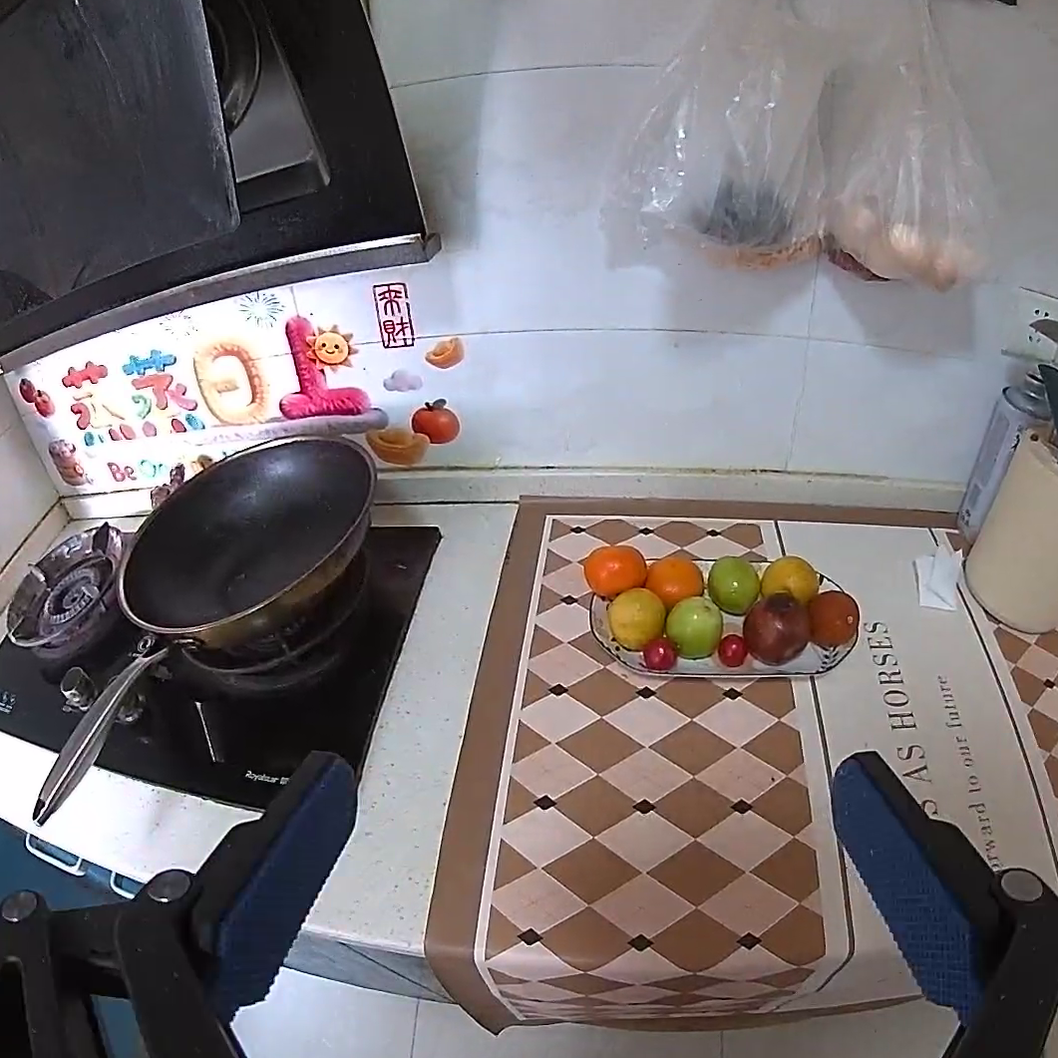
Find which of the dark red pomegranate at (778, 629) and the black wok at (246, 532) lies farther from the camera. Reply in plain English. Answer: Measured from the camera, the farther of the dark red pomegranate at (778, 629) and the black wok at (246, 532) is the black wok.
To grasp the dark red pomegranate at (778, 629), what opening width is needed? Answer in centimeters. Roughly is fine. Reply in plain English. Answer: A gripper closing on the dark red pomegranate at (778, 629) needs an opening of about 6 centimeters.
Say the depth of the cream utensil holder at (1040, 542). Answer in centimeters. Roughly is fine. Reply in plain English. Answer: In camera coordinates, the cream utensil holder at (1040, 542) has a depth of 54 centimeters.
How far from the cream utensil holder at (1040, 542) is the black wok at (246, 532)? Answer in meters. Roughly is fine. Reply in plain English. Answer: Between the black wok at (246, 532) and the cream utensil holder at (1040, 542), the distance is 0.91 meters.
